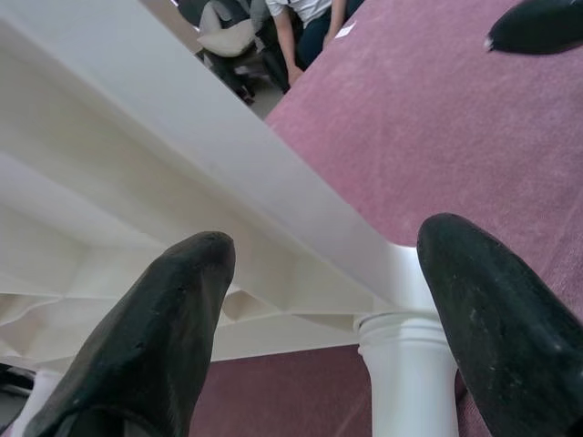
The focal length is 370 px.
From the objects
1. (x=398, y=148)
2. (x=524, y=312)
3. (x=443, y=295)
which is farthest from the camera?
(x=398, y=148)

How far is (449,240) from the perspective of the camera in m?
0.08

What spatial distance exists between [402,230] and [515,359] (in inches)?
10.02

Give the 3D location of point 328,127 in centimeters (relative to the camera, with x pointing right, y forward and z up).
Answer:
(4.8, 52.1, 12.7)

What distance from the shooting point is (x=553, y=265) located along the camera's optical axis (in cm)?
20.5

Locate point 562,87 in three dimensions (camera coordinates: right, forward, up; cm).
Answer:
(20.8, 28.6, 10.1)

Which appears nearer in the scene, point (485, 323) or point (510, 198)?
point (485, 323)

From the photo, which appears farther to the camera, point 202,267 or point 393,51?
point 393,51

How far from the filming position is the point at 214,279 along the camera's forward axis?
0.09 meters

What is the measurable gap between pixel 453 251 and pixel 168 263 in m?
0.06

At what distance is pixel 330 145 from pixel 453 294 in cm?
42.1

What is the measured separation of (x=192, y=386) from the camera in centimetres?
7.0

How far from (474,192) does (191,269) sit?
0.26 metres

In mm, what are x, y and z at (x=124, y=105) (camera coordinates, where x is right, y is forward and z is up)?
(-37, 81, 25)

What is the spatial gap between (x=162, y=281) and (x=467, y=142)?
1.041 feet

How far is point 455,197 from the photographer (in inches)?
11.56

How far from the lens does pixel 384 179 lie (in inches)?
14.38

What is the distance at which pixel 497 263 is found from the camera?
0.228ft

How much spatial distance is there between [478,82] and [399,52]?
190 mm

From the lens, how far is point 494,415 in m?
0.07

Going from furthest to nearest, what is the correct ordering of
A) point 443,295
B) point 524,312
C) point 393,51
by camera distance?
point 393,51
point 443,295
point 524,312

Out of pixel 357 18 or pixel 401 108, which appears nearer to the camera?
pixel 401 108

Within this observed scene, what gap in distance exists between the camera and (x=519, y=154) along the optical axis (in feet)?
0.90
